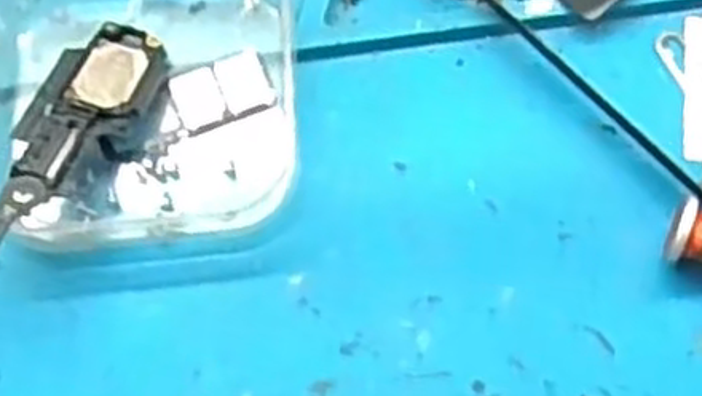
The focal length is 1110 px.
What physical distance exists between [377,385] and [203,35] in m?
0.088

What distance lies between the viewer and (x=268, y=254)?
0.764ft

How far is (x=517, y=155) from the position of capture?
238mm

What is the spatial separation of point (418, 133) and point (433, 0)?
1.40 inches

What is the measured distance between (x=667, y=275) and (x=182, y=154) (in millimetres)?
104

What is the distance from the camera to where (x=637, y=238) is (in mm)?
225

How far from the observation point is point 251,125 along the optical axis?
0.243 meters

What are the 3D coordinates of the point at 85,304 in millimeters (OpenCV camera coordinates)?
(-52, 21, 233)

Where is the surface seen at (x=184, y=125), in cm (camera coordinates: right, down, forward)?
(-3.5, -1.5, 24.5)

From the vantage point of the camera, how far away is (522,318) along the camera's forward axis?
0.723 ft

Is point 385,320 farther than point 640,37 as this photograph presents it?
No

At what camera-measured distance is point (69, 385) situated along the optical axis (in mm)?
225

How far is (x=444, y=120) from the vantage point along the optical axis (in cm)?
24.4

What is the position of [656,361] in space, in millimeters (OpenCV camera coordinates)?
(59, 32, 212)

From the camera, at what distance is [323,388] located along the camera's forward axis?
0.218 metres

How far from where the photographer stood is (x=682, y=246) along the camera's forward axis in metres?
0.211

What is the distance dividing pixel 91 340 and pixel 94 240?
21mm

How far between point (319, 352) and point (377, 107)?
0.186 feet
